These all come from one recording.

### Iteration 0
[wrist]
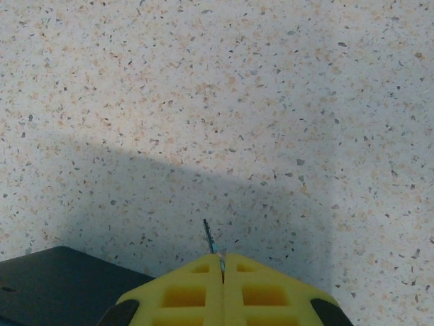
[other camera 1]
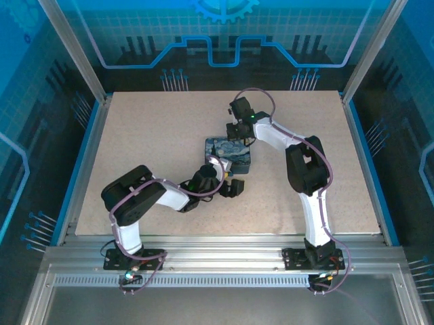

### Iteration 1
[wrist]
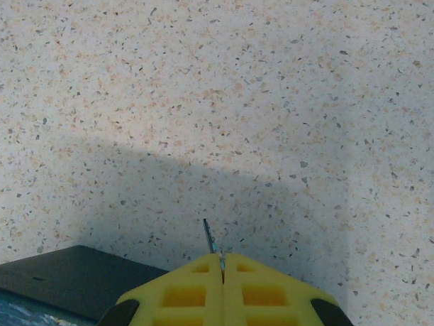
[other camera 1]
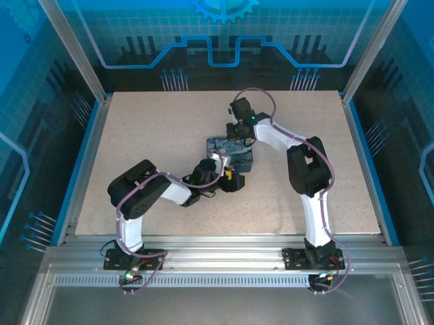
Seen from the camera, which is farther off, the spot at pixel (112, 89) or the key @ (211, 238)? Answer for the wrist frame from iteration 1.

The spot at pixel (112, 89).

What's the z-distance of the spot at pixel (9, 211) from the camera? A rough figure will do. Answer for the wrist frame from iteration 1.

7 inches.

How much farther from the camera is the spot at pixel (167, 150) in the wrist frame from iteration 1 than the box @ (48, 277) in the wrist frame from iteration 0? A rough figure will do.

2 inches.

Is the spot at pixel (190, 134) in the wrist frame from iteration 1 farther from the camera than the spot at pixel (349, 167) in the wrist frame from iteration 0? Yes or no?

Yes.

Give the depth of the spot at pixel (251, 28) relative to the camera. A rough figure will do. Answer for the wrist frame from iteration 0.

6 inches.

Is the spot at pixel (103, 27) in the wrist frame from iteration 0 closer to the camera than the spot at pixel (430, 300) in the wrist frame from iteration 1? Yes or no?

No.

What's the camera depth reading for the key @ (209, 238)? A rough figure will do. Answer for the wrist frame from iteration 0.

6 inches.

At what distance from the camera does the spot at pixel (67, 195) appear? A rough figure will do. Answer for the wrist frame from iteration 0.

7 inches.

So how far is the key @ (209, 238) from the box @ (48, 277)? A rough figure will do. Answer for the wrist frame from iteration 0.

3 inches.

